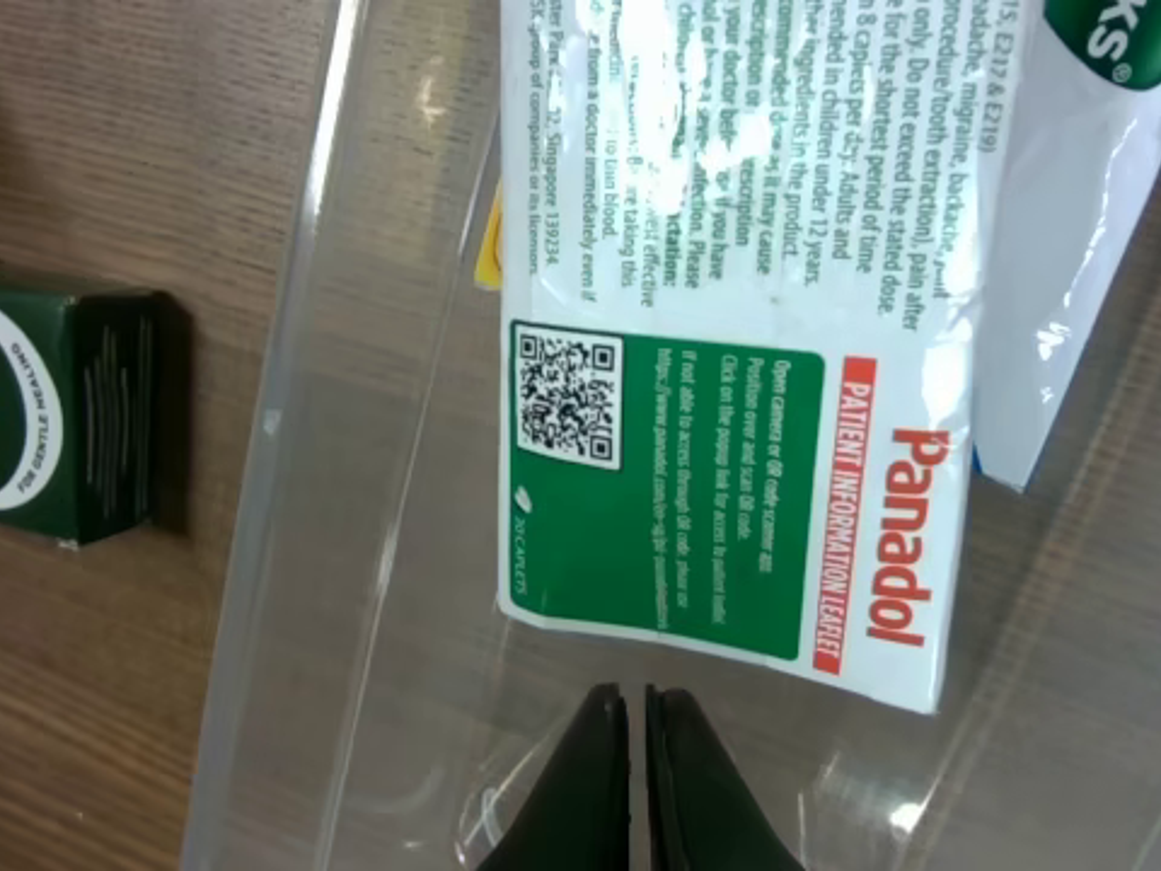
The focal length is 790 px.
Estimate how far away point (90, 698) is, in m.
0.24
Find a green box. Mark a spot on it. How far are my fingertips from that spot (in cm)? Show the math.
Where the fingertips would meet: pixel (654, 720), depth: about 9.5 cm
Green box: pixel (25, 378), depth: about 19.1 cm
Ahead = object depth - fingertip depth = 19.1 - 9.5 = 9.6 cm
Right of the fingertips: about -15.5 cm
Down from the fingertips: about -4.8 cm
Total distance = sqrt(ahead^2 + right^2 + down^2) = sqrt(9.6^2 + (-15.5)^2 + (-4.8)^2) = 18.9 cm
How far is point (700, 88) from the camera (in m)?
0.07
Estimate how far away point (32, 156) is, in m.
0.21
